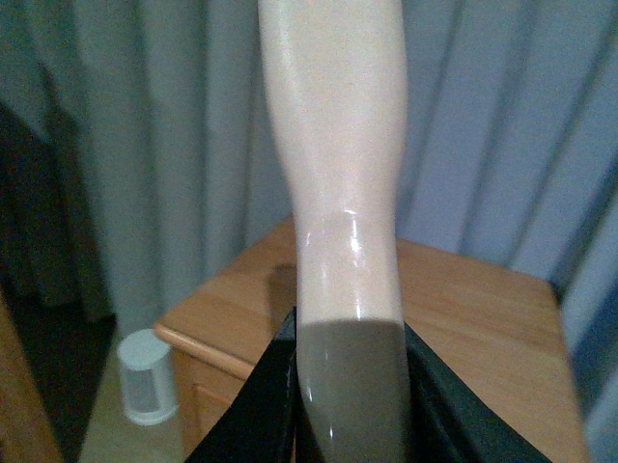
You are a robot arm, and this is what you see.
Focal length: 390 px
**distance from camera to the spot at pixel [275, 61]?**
From the lens, the spot at pixel [275, 61] is about 9.6 cm away.

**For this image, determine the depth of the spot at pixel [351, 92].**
The camera's distance to the spot at pixel [351, 92] comes out to 9.0 cm.

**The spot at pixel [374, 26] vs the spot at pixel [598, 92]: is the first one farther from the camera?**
No

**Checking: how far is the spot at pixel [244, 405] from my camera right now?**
Measured from the camera, the spot at pixel [244, 405] is 6.6 cm away.

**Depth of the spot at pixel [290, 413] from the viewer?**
The image puts the spot at pixel [290, 413] at a depth of 7.0 cm.

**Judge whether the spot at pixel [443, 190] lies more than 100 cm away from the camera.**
No

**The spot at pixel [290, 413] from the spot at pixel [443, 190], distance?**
A straight line from the spot at pixel [290, 413] to the spot at pixel [443, 190] would be 60.9 cm long.

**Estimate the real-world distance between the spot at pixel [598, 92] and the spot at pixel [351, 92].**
The actual distance between the spot at pixel [598, 92] and the spot at pixel [351, 92] is close to 55.2 cm.

